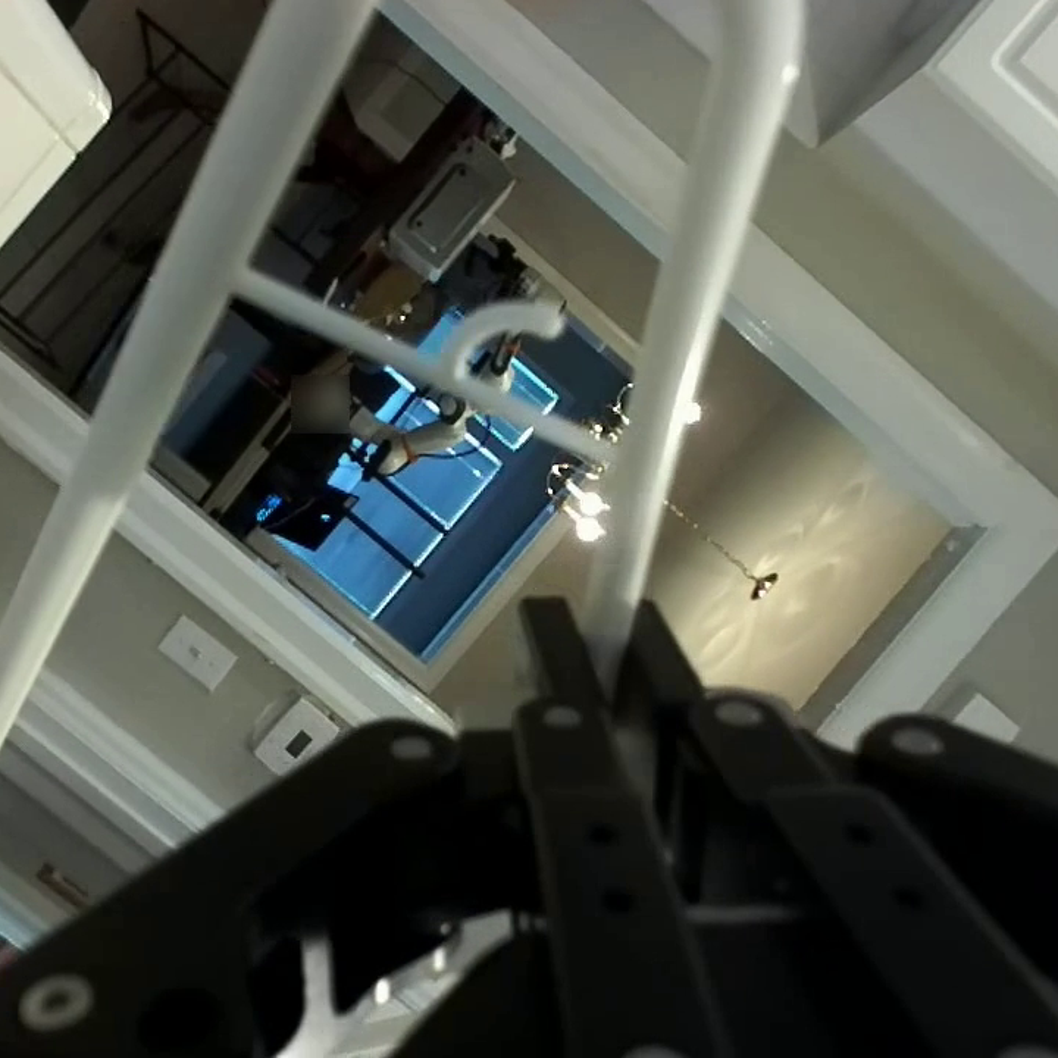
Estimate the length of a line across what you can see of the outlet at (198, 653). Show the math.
True size: about 11.4 cm
Edges: (169, 630), (226, 675)
Size in pixels = sqrt((226 - 169)^2 + (675 - 630)^2) = 73 px
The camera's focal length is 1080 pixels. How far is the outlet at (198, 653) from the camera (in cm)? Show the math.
Depth = focal length * true size / size in pixels = 1080 * 11.4 / 73 = 168.7 cm
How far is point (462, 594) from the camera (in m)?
4.399
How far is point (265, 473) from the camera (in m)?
3.888
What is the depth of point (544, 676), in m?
0.143
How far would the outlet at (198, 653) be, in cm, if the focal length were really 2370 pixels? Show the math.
Depth = focal length * true size / size in pixels = 2370 * 11.4 / 73 = 370.1 cm
